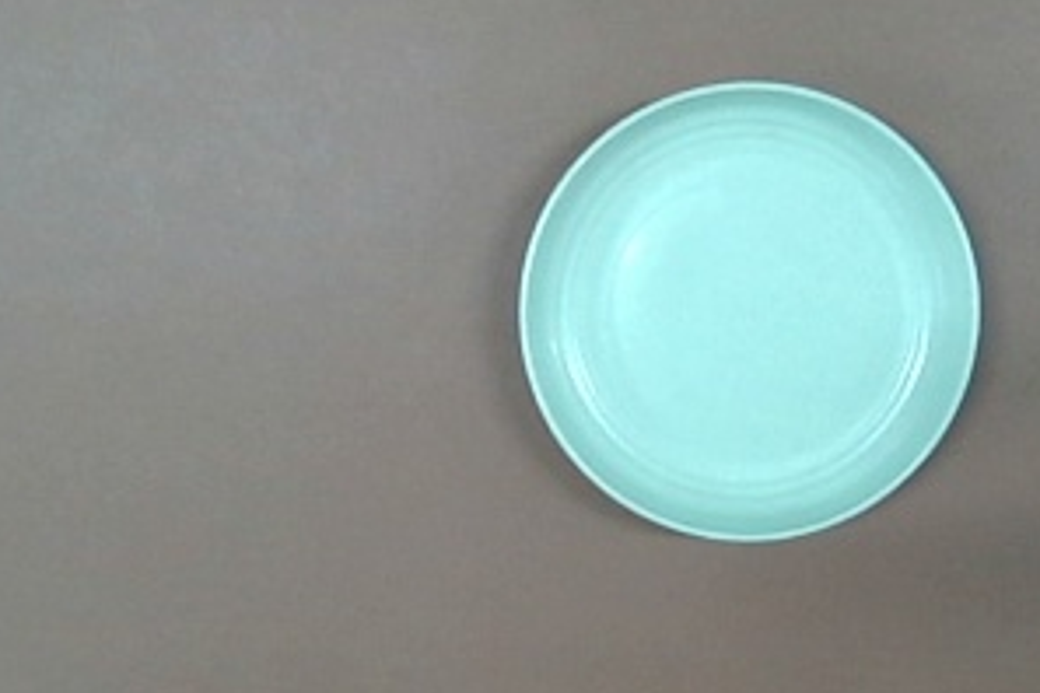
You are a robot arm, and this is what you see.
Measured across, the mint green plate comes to 19.9 cm.
